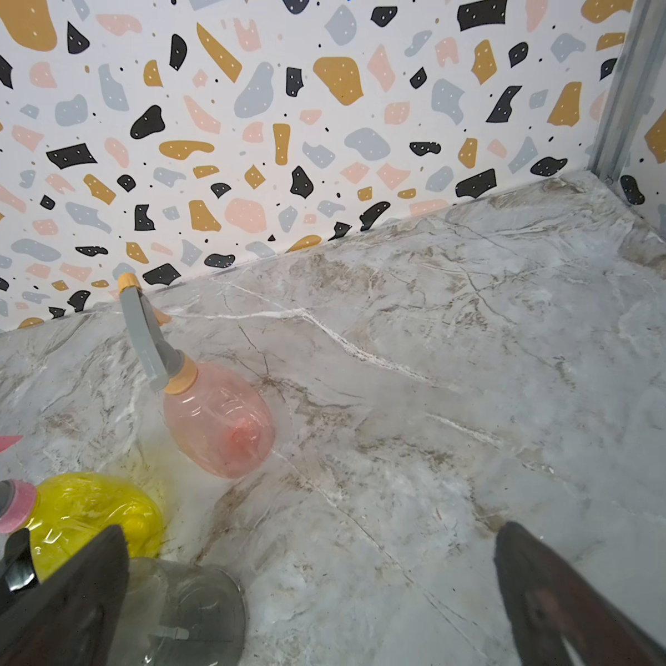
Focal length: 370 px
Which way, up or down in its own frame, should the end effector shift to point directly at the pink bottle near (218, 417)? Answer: down
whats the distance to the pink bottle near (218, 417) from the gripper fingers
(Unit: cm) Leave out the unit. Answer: 23.8
